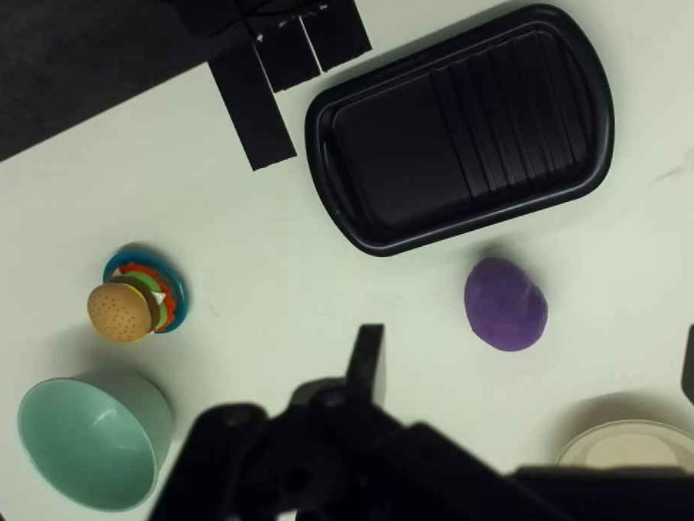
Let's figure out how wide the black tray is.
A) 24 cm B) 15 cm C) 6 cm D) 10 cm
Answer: B
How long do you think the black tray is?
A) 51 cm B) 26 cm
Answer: B
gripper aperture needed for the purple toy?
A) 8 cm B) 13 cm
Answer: A
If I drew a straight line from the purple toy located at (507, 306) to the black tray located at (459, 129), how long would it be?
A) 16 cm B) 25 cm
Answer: A
